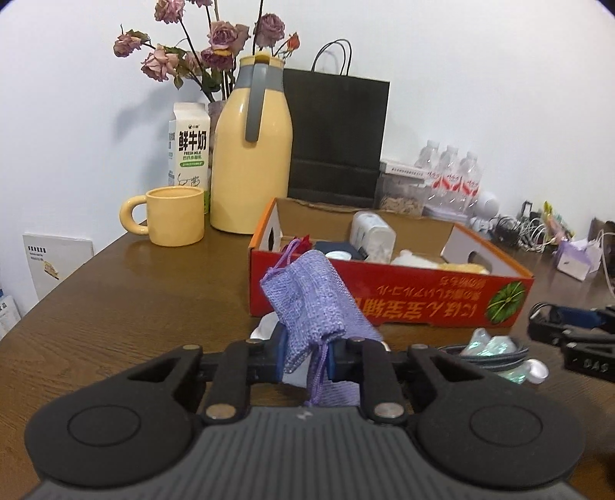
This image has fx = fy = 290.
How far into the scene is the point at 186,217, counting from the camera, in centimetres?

Looks like 39.7 centimetres.

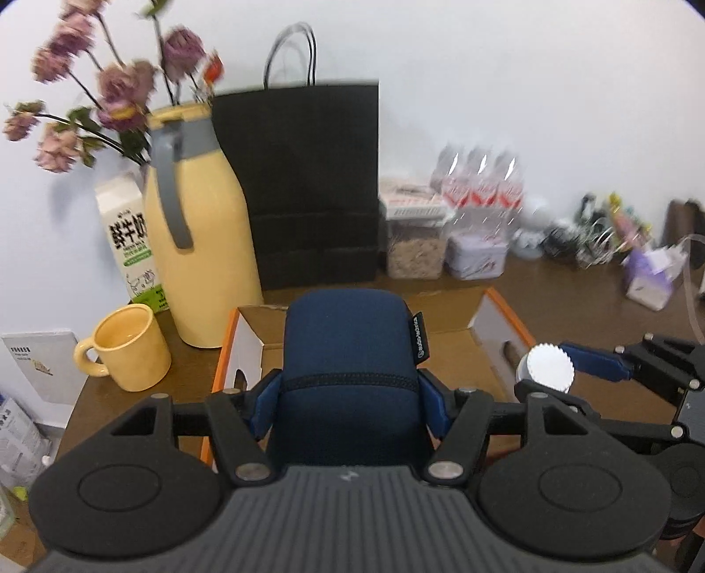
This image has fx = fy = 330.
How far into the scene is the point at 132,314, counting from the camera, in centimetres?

Looks like 37.7 centimetres.

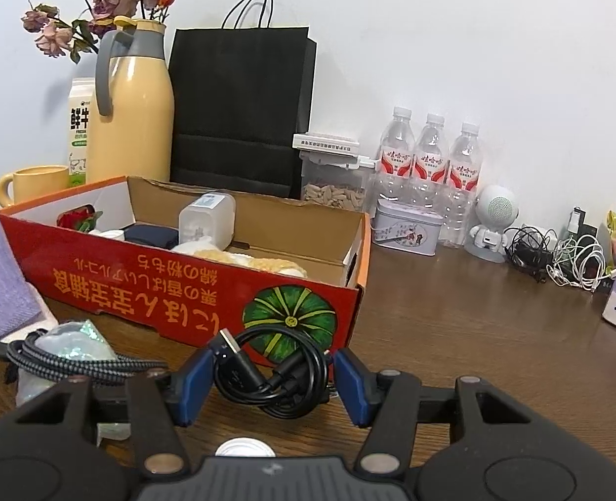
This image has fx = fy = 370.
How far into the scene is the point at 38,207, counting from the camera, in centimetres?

Looks like 30.1 centimetres.

